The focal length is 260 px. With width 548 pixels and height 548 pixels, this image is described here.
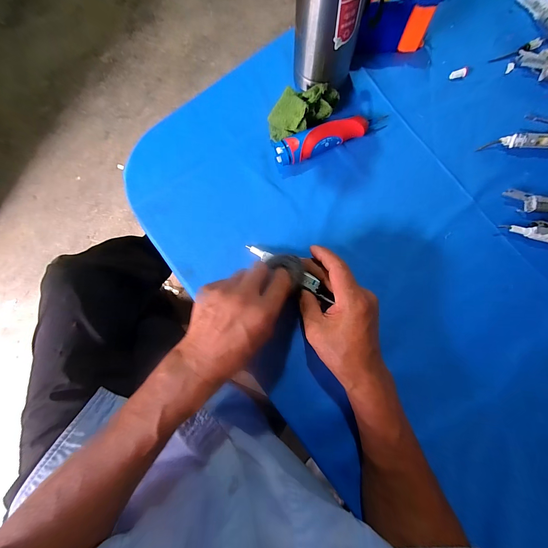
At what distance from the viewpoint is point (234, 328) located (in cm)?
24.4

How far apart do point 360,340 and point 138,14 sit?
1.639 meters

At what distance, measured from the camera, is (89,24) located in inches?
44.81

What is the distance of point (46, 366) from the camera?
1.192 ft

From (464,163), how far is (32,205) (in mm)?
1414

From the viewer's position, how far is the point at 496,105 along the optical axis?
14.47 inches

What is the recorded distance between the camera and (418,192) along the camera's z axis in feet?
1.165

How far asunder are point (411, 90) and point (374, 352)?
371 millimetres

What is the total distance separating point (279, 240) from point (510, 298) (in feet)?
0.988

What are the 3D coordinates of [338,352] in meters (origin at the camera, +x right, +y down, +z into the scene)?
(0.066, 0.080, 0.265)

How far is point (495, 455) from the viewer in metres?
0.302

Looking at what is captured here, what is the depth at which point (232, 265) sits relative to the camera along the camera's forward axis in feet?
1.150

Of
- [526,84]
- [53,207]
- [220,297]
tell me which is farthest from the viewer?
[53,207]

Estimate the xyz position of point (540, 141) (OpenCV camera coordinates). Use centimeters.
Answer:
(34.5, -17.2, 33.8)

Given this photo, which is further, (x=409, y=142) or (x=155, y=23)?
(x=155, y=23)

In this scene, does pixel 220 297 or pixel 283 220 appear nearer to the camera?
pixel 220 297

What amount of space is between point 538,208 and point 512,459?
0.987 ft

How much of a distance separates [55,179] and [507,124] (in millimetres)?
1407

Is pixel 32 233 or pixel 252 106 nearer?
pixel 252 106

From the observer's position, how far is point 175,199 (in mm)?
368

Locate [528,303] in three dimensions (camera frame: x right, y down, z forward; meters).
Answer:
(0.318, 0.037, 0.327)

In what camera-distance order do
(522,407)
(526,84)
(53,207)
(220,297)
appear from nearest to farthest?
(220,297)
(522,407)
(526,84)
(53,207)

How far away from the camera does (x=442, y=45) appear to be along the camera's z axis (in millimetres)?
381
